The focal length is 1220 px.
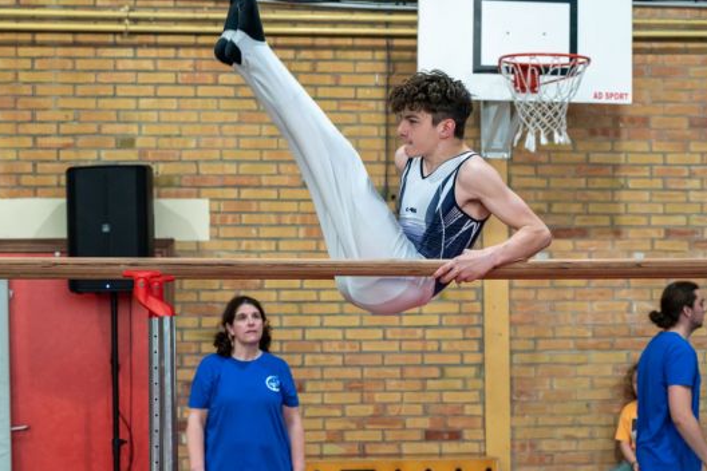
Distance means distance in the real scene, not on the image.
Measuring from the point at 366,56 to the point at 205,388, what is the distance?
2621 millimetres

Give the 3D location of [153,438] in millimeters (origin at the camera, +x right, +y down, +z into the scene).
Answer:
(-703, 712, 4294)

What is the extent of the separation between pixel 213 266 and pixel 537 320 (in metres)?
3.39

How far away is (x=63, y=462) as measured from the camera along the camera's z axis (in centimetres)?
705

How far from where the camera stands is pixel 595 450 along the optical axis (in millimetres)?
7236

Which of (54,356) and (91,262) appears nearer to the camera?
(91,262)

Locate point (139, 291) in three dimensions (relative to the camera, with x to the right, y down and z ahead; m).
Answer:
(-0.74, 0.19, 4.24)

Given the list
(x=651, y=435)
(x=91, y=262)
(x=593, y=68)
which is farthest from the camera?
(x=593, y=68)

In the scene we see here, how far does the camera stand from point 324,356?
7.16 m

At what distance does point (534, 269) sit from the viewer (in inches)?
171

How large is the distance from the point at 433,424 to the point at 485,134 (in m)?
1.73

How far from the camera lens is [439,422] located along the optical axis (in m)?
7.20

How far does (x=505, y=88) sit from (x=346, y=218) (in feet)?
8.35

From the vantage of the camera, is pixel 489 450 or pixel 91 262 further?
pixel 489 450

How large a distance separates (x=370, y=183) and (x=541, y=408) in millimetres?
3254

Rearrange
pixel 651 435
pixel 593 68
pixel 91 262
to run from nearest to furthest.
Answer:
pixel 91 262
pixel 651 435
pixel 593 68

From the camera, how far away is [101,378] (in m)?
7.08

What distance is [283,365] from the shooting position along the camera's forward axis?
18.3 feet

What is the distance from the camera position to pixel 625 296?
23.9ft

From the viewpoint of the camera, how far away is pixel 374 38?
7.22m

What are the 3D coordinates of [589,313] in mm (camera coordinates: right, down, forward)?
(1411, 468, 7265)

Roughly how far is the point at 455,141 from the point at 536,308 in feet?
10.2
